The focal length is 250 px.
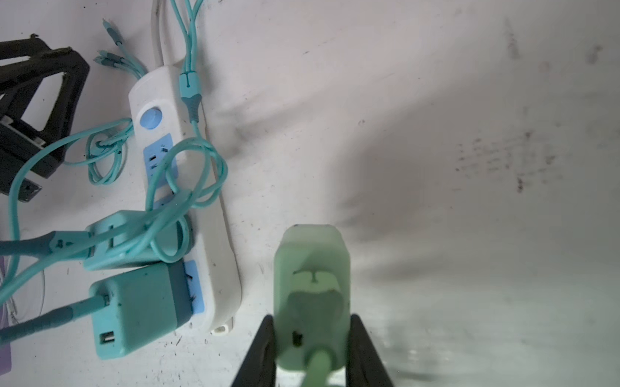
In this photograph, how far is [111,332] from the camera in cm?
14.1

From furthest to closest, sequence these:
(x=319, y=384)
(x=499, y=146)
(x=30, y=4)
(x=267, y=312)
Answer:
(x=30, y=4), (x=267, y=312), (x=499, y=146), (x=319, y=384)

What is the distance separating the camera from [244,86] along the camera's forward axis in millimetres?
194

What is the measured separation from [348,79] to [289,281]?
0.128 meters

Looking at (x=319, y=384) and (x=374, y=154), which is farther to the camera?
(x=374, y=154)

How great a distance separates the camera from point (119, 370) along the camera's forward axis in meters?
0.256

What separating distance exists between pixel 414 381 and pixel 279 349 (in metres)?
0.110

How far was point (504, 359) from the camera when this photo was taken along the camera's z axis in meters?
0.128

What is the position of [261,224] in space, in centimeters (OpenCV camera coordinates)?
(-3.6, 2.1, 18.9)

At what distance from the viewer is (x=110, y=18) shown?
0.877ft

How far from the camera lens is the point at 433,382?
0.464 feet

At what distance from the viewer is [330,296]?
79 mm

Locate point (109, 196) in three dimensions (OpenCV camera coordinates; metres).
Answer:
(-0.213, 0.002, 0.266)

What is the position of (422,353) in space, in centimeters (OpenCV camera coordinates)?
(6.4, 8.5, 14.4)

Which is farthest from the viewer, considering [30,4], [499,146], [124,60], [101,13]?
[30,4]

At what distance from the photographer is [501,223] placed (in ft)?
0.420

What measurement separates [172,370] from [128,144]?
0.205 metres

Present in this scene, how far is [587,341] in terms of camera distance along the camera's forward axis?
0.115 meters

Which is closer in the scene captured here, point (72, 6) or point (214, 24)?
point (214, 24)

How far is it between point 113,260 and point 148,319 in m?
0.038

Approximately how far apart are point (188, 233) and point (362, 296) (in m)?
0.119

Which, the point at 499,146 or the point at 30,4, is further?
the point at 30,4

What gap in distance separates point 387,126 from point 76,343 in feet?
1.291
